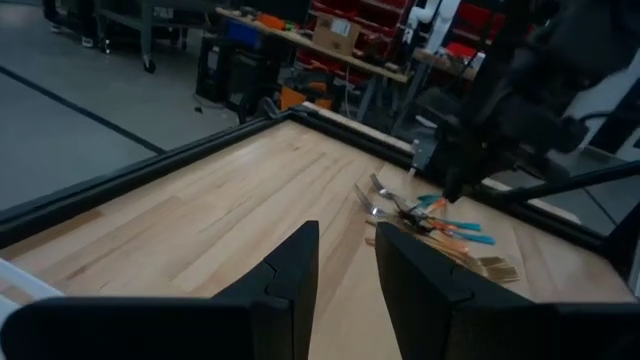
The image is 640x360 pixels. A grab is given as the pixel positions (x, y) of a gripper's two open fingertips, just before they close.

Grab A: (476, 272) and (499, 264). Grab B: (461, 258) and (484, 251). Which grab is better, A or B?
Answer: A

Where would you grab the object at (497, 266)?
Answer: [[482, 256], [504, 286]]

